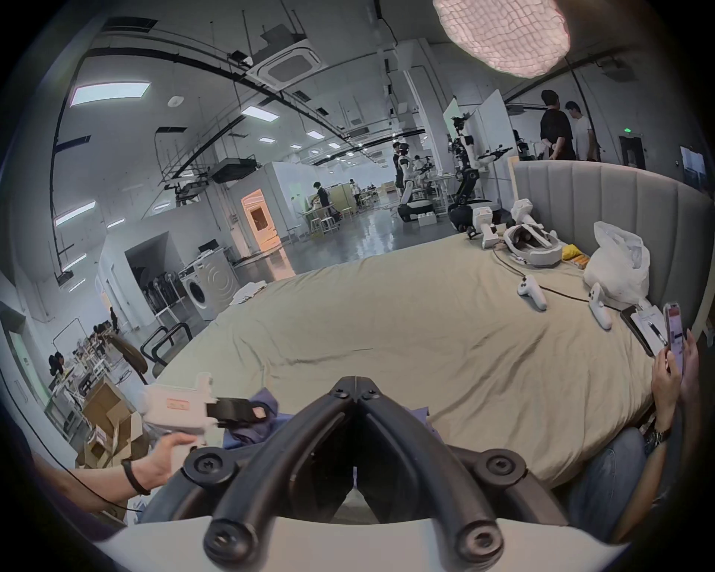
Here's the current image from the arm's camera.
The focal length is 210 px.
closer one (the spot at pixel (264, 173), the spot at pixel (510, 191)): spot at pixel (510, 191)
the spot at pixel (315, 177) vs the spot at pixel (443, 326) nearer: spot at pixel (443, 326)
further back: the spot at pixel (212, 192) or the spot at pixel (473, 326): spot at pixel (212, 192)
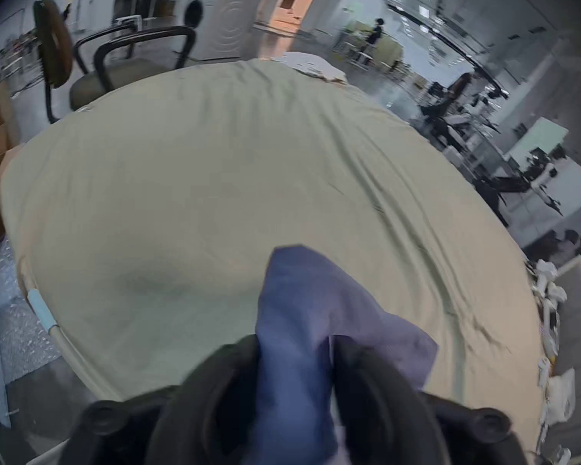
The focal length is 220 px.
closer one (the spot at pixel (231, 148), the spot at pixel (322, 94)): spot at pixel (231, 148)
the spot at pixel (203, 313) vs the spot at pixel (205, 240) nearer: spot at pixel (203, 313)
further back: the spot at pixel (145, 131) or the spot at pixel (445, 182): spot at pixel (445, 182)
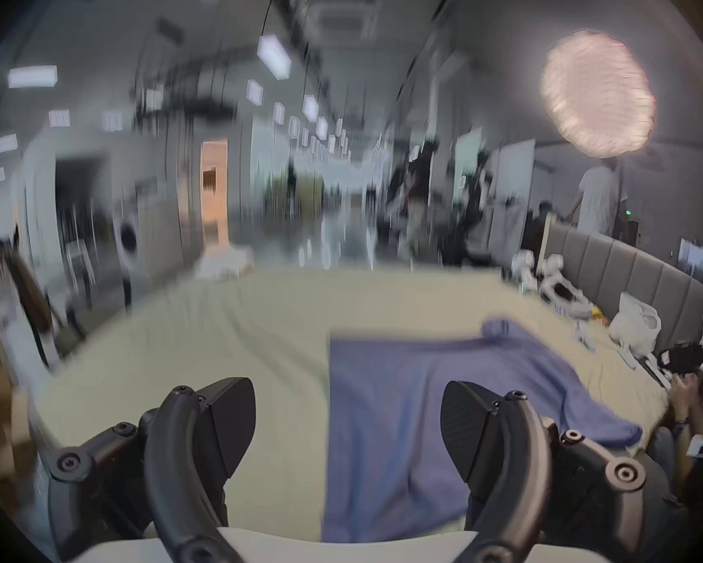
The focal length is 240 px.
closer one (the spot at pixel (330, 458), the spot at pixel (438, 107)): spot at pixel (330, 458)
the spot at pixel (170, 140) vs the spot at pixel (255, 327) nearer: spot at pixel (255, 327)
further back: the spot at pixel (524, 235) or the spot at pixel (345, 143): spot at pixel (345, 143)
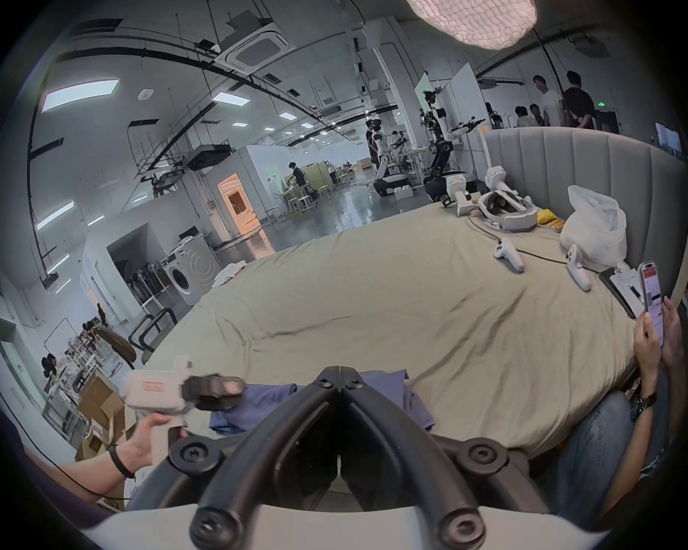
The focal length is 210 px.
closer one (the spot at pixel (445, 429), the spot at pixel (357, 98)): spot at pixel (445, 429)
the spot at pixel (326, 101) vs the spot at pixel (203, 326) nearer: spot at pixel (203, 326)
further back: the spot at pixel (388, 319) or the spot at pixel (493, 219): spot at pixel (493, 219)
